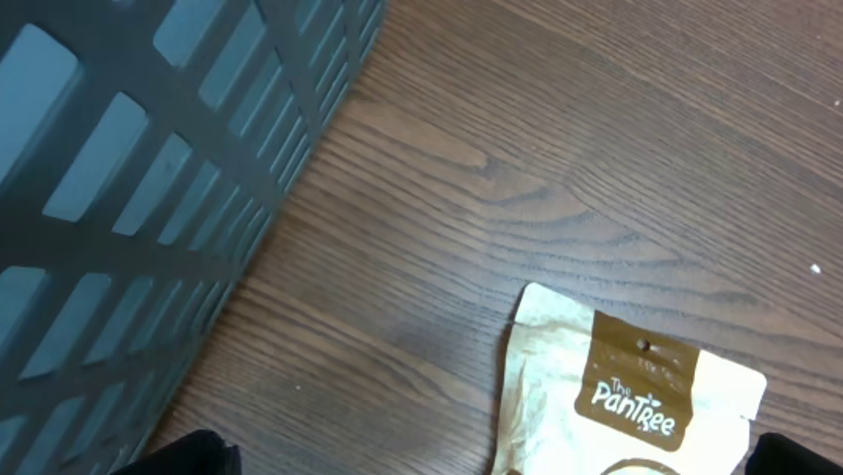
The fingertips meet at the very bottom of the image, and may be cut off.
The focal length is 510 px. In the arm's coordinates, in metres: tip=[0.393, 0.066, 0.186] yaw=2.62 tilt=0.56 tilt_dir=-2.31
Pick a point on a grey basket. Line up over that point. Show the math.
Grey basket: at (155, 103)
Where the gripper would land: (427, 372)
Gap right in the picture ≈ -0.070 m
Gap up in the picture ≈ 0.074 m
Picture right, in the arm's axes = (cos(yaw), sin(yaw)) = (cos(2.62), sin(2.62)) = (-0.867, 0.498)
Picture up, in the arm's axes = (-sin(yaw), cos(yaw)) = (-0.498, -0.867)
Move = gap right · picture right + gap up · picture up = -0.070 · (-0.867, 0.498) + 0.074 · (-0.498, -0.867) = (0.024, -0.099) m
Target = tip + move = (0.393, 0.066) + (0.024, -0.099) = (0.417, -0.033) m
Distance to move = √(0.024² + (-0.099)²) = 0.102 m
Lined up before the move (within 0.02 m)? 0.102 ≥ 0.02, so no
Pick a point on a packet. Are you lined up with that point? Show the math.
Packet: at (631, 407)
Where the gripper would land: (427, 372)
Gap right in the picture ≈ 0.110 m
Gap up in the picture ≈ -0.017 m
Picture right, in the arm's axes = (cos(yaw), sin(yaw)) = (cos(2.62), sin(2.62)) = (-0.867, 0.498)
Picture up, in the arm's axes = (-sin(yaw), cos(yaw)) = (-0.498, -0.867)
Move = gap right · picture right + gap up · picture up = 0.110 · (-0.867, 0.498) + (-0.017) · (-0.498, -0.867) = (-0.087, 0.070) m
Target = tip + move = (0.393, 0.066) + (-0.087, 0.070) = (0.306, 0.136) m
Distance to move = √((-0.087)² + 0.070²) = 0.112 m
Lined up (within 0.02 m)? 0.112 ≥ 0.02, so no
